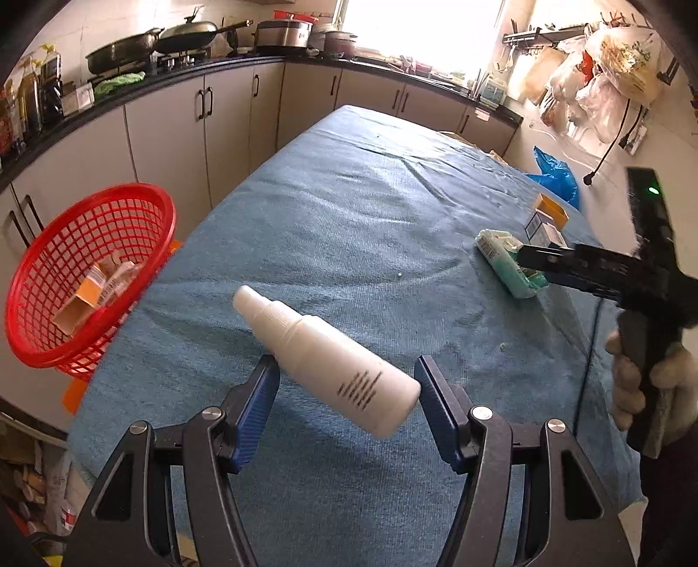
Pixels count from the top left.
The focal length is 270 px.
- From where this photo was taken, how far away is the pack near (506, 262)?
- 21.1 cm
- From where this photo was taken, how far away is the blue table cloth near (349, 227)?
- 21.6 cm
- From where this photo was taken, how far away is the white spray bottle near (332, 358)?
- 9.9 cm
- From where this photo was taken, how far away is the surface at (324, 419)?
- 12.1 cm
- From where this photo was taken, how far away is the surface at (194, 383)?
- 11.5 cm
